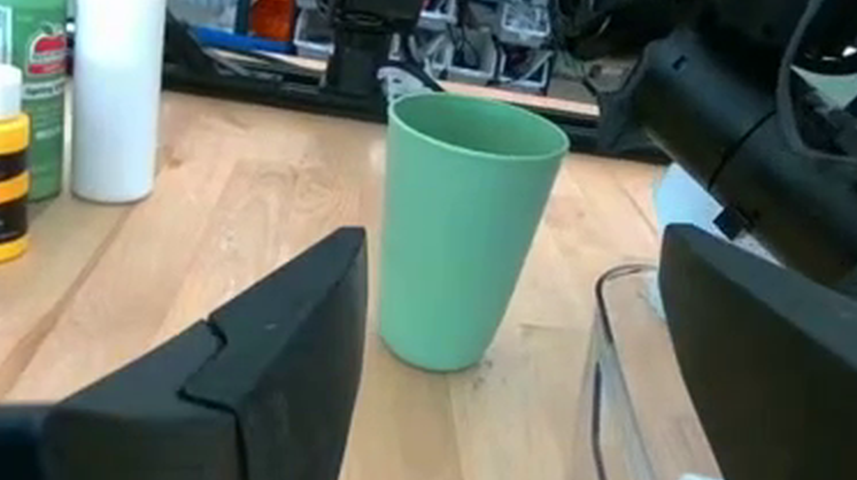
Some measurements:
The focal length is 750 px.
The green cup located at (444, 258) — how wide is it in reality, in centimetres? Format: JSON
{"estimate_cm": 6.9}

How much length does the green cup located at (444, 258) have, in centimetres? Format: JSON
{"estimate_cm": 13.5}

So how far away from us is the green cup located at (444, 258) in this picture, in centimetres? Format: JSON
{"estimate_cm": 34.1}

